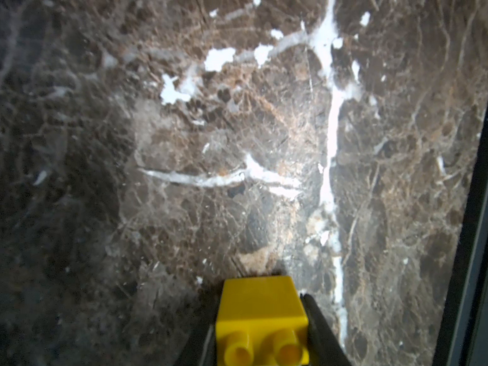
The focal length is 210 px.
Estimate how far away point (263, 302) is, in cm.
8.2
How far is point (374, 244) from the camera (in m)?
0.118
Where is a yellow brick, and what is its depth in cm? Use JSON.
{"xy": [261, 319], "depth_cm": 7.3}
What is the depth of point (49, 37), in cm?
7.9
